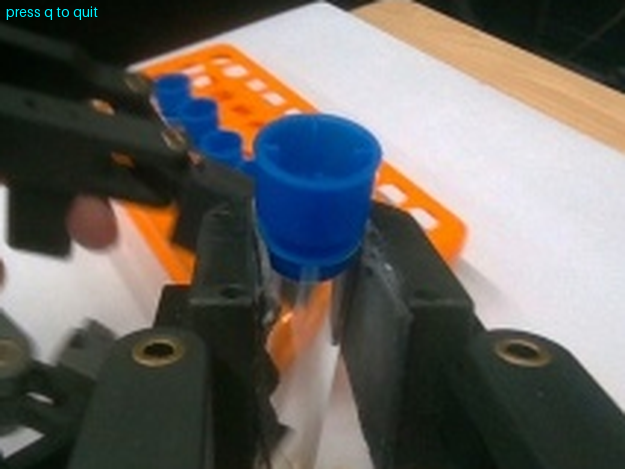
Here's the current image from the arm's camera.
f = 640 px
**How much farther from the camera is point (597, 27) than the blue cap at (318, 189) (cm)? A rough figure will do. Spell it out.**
one hundred forty-three centimetres

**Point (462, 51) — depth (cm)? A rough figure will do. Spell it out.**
fifty-seven centimetres

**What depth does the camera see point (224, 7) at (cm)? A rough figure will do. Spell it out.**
one hundred twenty-four centimetres

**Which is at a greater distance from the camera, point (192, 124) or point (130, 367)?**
point (192, 124)

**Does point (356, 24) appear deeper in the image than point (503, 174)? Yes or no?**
yes

